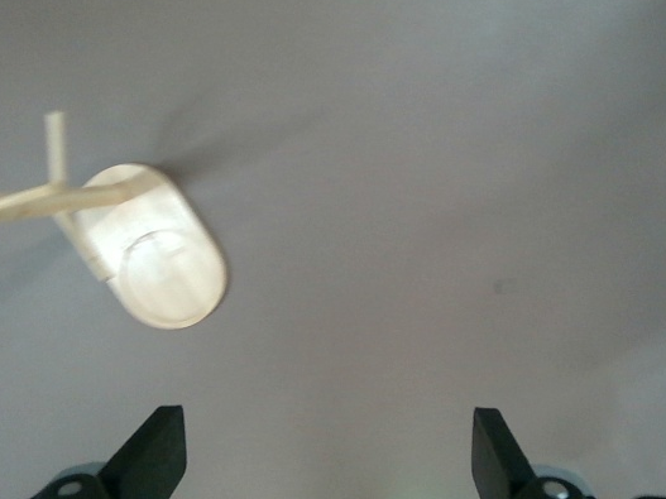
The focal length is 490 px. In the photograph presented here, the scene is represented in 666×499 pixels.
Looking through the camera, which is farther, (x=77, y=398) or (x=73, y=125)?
(x=77, y=398)

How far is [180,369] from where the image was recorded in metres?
0.66

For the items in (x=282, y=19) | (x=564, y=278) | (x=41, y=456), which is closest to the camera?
(x=282, y=19)

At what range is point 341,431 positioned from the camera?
0.67 meters

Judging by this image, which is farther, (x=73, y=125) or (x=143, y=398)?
(x=143, y=398)

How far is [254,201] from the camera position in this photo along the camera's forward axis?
623 mm

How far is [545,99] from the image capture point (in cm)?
60.0

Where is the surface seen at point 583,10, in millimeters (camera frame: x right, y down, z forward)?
(308, -294, 583)

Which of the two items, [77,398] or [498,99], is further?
[77,398]

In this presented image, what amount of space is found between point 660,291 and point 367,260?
15.81 inches

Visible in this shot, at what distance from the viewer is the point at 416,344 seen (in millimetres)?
650

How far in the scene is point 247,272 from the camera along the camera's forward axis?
0.64m

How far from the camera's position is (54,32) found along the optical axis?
594 mm

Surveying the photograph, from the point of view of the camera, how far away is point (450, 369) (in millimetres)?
655

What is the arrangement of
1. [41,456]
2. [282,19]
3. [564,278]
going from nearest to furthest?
[282,19]
[564,278]
[41,456]

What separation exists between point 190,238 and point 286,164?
0.15 meters

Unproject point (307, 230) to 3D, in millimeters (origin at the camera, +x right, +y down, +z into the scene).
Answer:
(-31, -24, 628)

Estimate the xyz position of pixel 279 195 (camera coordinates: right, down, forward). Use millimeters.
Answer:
(-66, -68, 621)

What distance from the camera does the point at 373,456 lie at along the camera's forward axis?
675 mm

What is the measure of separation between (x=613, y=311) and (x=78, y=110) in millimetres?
734

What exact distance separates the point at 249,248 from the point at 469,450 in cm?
41.3

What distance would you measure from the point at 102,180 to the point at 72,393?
28.9 centimetres

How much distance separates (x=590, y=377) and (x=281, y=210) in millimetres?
480
